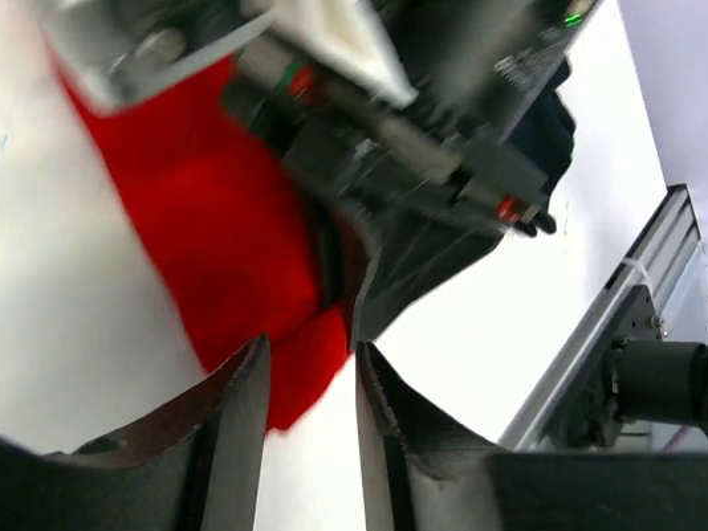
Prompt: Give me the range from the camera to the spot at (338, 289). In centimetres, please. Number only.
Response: 21.3

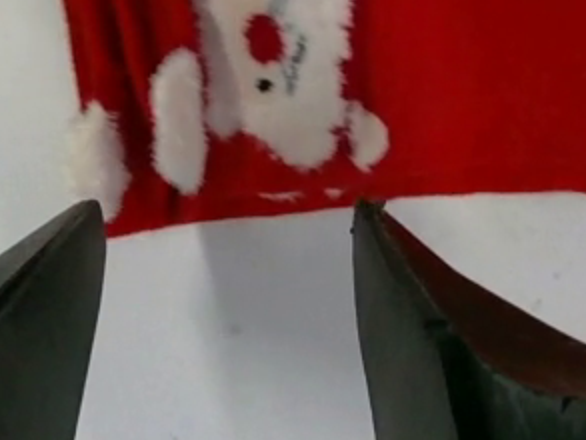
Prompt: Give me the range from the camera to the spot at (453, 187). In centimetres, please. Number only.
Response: 19.0

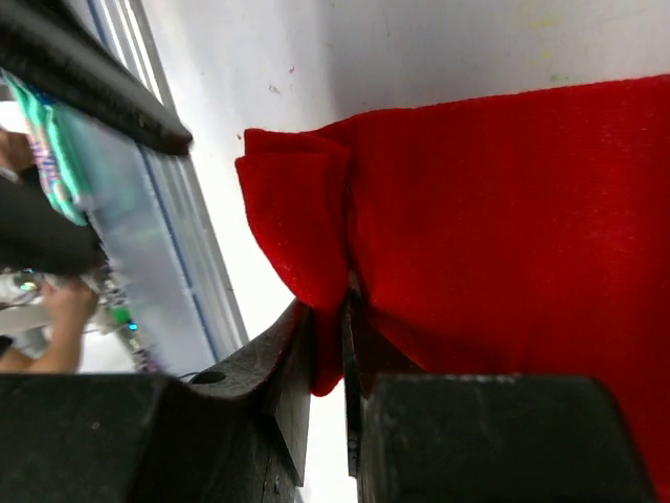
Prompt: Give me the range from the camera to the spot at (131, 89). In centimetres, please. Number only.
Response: 7.1

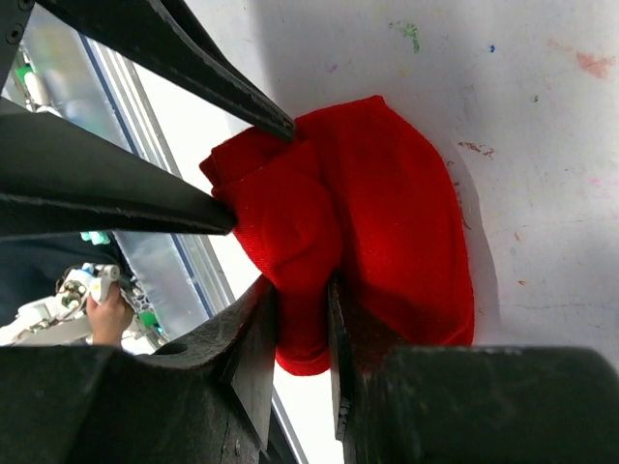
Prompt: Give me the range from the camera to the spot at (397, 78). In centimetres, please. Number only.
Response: 9.8

